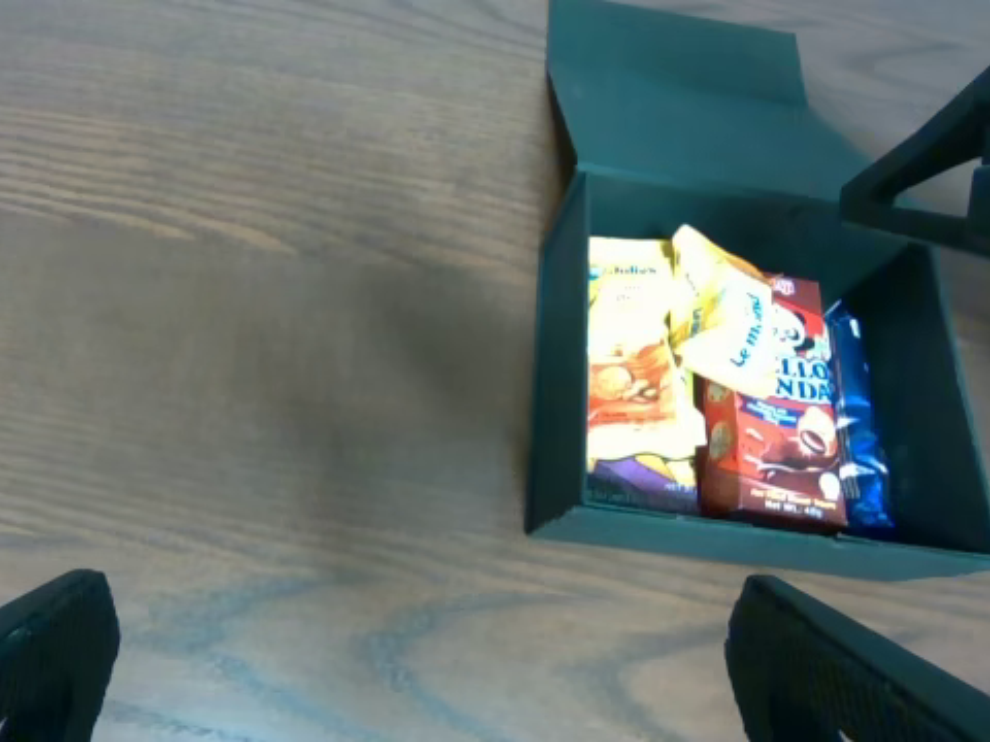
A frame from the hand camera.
is the robot's hand on the left or right of the Hello Panda box at pixel <772, 456> in this shot? left
jaws right of the yellow cracker packet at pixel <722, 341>? no
To bring the yellow cracker packet over to the Hello Panda box at pixel <772, 456>, does the robot need to move it down or up in the image? down
